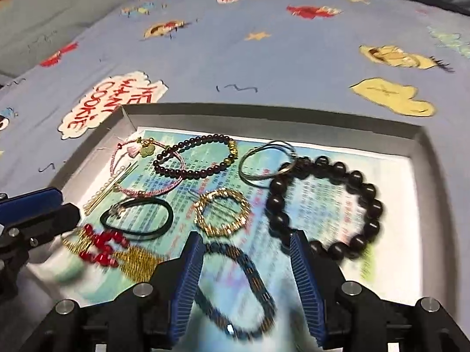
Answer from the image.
<question>Quick check: the round gold hair clip at 226,229 wider than 20 millimetres? Reply YES or NO.</question>
<answer>YES</answer>
<question>Which is the far one, the round gold hair clip at 226,229 or the pillow at 41,20? Tell me briefly.</question>
<answer>Farther: the pillow</answer>
